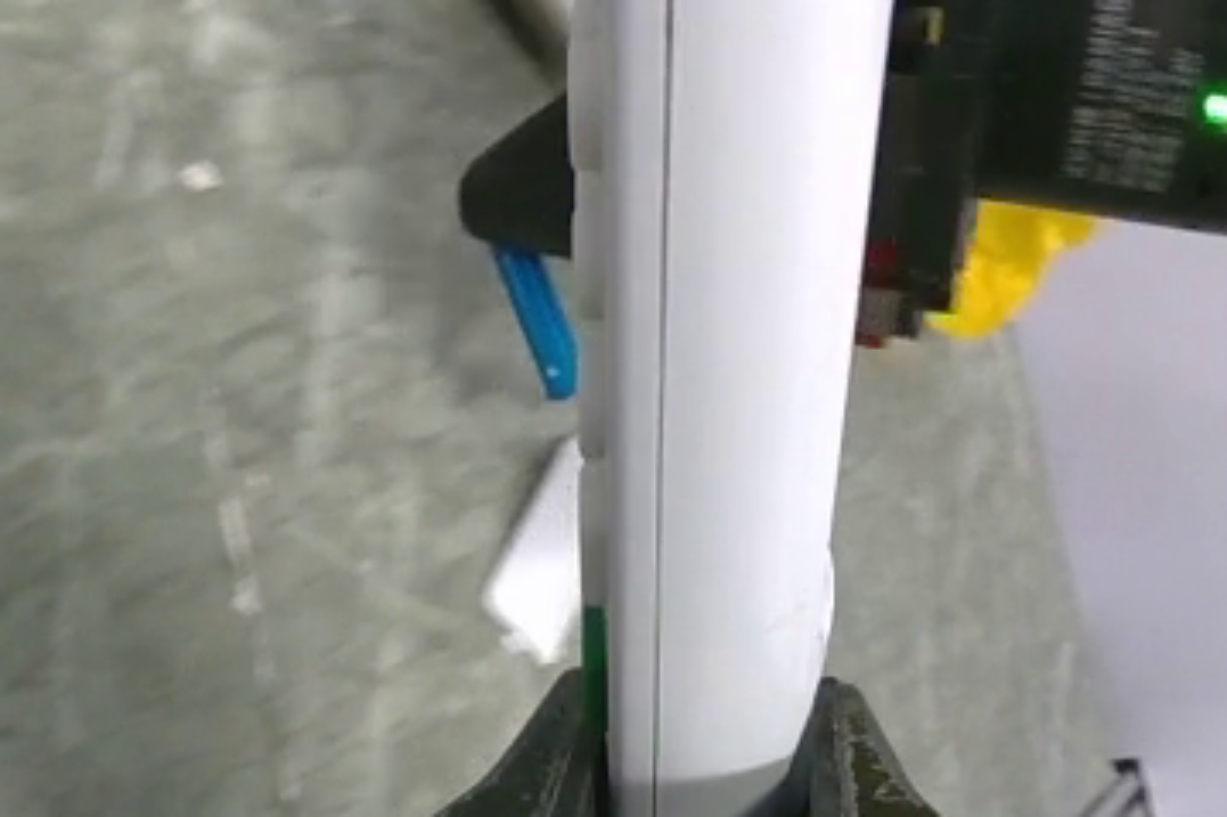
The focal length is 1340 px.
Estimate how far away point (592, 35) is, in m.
0.084
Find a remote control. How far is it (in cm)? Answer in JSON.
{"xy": [716, 234], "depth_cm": 8.2}
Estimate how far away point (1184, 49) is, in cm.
20.7
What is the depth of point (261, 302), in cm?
27.1
